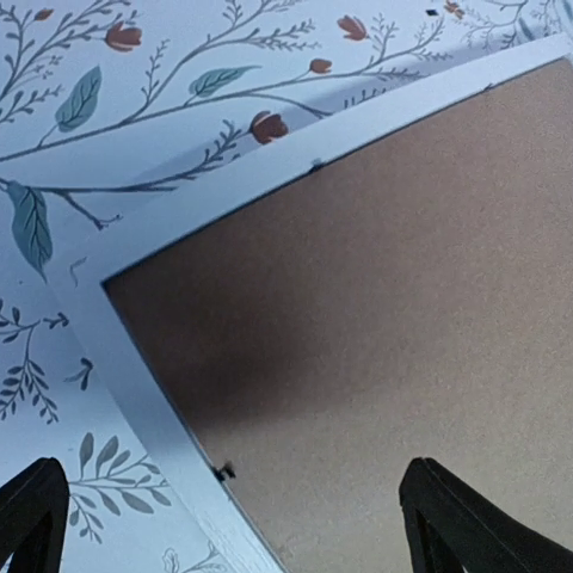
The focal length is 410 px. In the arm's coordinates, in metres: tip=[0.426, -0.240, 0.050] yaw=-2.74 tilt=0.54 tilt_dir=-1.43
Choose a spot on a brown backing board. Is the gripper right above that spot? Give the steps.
Brown backing board: at (413, 301)
Spot straight below the gripper: (216, 434)
Error right in the picture ≈ 0.079 m
Error up in the picture ≈ 0.047 m
Picture right, in the arm's axes = (cos(yaw), sin(yaw)) = (cos(-2.74), sin(-2.74)) = (-0.920, -0.391)
Picture up, in the arm's axes = (-sin(yaw), cos(yaw)) = (0.391, -0.920)
Move = error right × picture right + error up × picture up = 0.079 × (-0.920, -0.391) + 0.047 × (0.391, -0.920) = (-0.054, -0.074) m
New position = tip + move = (0.426, -0.240) + (-0.054, -0.074) = (0.372, -0.314) m
Length of the move = √((-0.054)² + (-0.074)²) = 0.092 m
Lined up (within 0.02 m)? 0.092 ≥ 0.02, so no
